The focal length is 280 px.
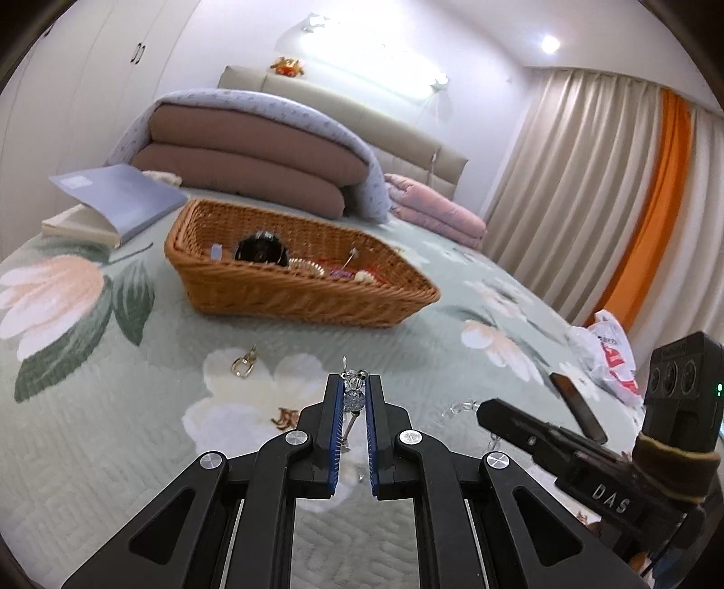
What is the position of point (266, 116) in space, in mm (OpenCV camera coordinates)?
(-228, -491, 559)

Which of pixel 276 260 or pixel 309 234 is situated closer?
pixel 276 260

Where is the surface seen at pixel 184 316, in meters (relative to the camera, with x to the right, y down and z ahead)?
(-0.151, 0.005, 0.213)

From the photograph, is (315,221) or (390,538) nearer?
(390,538)

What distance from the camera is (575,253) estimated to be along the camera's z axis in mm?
1406

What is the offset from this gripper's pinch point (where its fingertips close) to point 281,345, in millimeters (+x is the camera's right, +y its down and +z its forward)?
(-65, -4, 105)

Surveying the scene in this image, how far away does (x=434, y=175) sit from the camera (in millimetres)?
1879

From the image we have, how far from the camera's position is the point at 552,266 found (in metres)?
1.593

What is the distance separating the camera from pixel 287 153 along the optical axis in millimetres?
626

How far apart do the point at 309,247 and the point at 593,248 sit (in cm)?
185.8

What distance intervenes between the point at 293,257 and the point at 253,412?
9.96 inches

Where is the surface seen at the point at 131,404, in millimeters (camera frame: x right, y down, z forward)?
(-141, 59, 125)

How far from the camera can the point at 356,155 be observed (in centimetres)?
71.3

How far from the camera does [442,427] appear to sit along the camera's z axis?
0.723ft

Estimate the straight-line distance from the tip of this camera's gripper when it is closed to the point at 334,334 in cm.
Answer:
15.2

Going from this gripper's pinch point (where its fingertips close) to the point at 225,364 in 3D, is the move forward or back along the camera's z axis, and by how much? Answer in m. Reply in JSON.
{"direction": "forward", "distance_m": 0.060}

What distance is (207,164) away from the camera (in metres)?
0.549

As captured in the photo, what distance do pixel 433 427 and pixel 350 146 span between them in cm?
73.7

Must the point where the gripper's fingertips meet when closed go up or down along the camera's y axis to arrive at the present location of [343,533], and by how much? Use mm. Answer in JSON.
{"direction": "down", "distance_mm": 88}

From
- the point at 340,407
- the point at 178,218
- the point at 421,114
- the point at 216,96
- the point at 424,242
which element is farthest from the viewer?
the point at 421,114

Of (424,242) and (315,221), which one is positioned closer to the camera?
(315,221)

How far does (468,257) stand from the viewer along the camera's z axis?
1200 millimetres

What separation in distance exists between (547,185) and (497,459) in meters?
2.295

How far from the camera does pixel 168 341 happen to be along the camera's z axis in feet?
0.593

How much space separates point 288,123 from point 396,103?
1554 mm

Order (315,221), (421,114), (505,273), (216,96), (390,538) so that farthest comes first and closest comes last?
(421,114) → (505,273) → (216,96) → (315,221) → (390,538)

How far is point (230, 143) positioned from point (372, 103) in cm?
156.7
